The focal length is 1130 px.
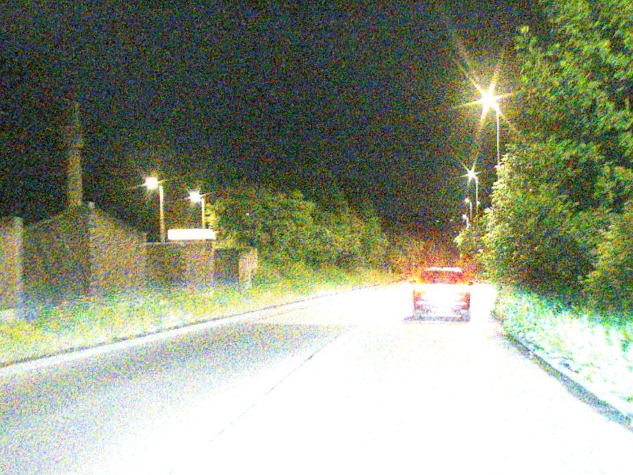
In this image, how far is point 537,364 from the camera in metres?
18.4

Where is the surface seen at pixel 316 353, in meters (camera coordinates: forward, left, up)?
(20.50, 0.00, -2.02)

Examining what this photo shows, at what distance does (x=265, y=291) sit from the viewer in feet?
137

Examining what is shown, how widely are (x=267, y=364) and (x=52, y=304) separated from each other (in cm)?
532

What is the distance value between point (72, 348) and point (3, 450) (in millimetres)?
9680

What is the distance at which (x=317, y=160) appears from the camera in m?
75.1

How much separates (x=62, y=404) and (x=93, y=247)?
11.5m

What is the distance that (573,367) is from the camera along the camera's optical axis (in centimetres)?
1580

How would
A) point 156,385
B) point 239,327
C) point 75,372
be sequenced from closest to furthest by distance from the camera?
point 156,385 → point 75,372 → point 239,327

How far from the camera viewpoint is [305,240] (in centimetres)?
5341

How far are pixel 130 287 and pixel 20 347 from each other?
9.30m

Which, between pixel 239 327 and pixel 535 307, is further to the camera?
pixel 239 327

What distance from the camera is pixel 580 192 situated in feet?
70.0

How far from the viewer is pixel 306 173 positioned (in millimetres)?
74157

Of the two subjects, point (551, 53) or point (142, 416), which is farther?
point (551, 53)

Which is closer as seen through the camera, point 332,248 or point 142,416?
point 142,416

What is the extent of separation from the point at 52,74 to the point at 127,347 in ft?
143

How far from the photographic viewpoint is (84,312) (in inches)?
848

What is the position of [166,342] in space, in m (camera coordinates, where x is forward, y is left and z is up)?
(23.73, 3.11, -2.08)

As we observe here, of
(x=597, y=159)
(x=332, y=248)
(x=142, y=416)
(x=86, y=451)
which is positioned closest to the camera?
(x=86, y=451)

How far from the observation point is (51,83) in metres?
63.0

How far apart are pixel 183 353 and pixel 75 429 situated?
9.60 metres

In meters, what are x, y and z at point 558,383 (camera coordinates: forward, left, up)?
(15.27, -3.33, -1.91)
